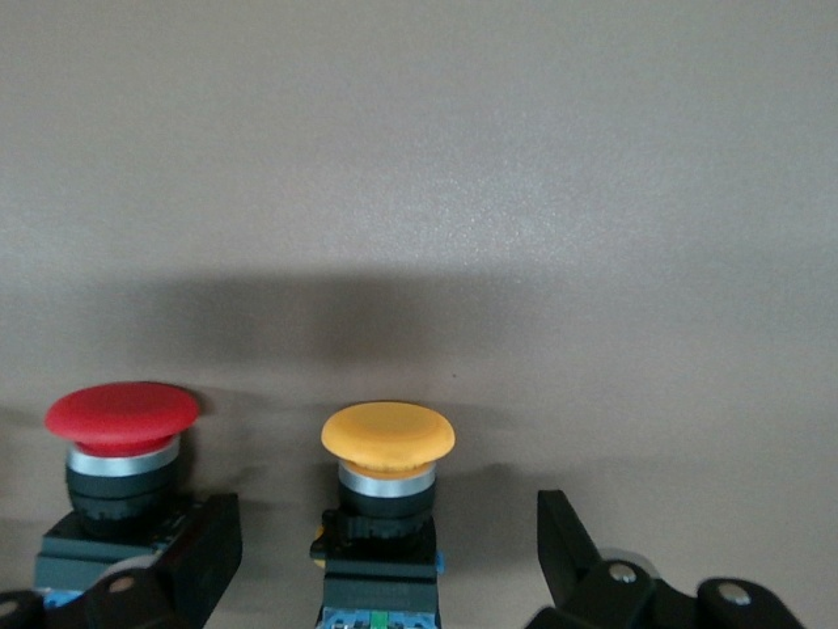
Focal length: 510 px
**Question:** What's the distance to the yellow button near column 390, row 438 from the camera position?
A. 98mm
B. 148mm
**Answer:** B

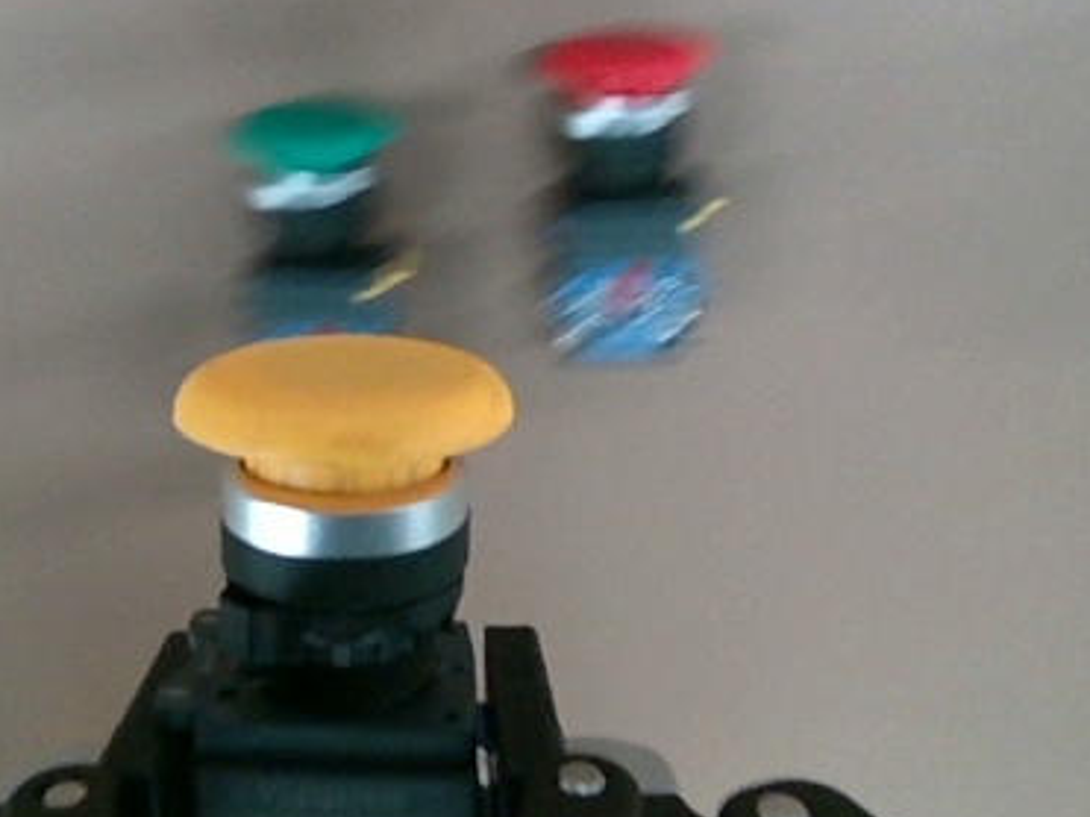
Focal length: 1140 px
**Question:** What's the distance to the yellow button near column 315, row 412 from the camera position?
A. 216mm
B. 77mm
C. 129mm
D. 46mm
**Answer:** C

